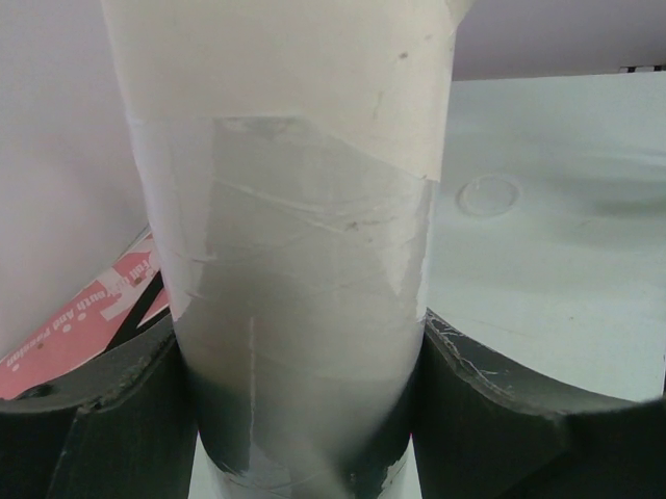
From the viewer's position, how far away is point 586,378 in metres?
0.372

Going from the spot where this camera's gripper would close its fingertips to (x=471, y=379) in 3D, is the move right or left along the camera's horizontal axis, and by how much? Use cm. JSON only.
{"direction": "right", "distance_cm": 3.4}

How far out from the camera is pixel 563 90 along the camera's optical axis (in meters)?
0.631

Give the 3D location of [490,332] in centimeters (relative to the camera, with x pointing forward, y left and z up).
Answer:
(42.5, -14.8, -7.8)

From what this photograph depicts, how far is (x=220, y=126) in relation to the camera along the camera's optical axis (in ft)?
0.220

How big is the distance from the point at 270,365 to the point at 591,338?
389mm

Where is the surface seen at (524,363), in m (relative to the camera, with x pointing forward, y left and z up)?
(0.396, -0.168, -0.100)

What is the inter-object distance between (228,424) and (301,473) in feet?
0.069

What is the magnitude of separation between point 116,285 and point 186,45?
648 mm

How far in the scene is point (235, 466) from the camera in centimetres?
10.9

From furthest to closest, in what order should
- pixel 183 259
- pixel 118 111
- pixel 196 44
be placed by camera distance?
pixel 118 111, pixel 183 259, pixel 196 44

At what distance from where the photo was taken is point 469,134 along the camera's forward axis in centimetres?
63.0

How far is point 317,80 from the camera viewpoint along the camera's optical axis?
6.4 centimetres

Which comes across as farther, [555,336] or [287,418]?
[555,336]

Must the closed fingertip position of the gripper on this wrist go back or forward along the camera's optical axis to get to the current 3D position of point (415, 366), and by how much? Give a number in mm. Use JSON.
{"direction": "back", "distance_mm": 40}

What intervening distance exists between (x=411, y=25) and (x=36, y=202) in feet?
2.281

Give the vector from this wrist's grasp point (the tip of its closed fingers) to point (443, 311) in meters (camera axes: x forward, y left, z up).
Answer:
(0.307, -0.120, -0.045)

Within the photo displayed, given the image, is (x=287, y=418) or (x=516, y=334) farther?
(x=516, y=334)

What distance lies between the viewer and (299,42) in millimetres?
62

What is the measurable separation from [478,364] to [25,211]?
27.16 inches

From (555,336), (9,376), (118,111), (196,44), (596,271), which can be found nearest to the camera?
(196,44)

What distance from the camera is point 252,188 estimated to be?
7.1cm

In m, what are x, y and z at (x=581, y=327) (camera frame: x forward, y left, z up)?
(0.403, -0.220, -0.070)

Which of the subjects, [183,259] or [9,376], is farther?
[9,376]

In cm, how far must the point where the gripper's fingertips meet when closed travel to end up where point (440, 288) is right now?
35.0

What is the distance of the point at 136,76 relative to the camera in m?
0.068

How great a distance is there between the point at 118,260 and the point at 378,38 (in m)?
0.697
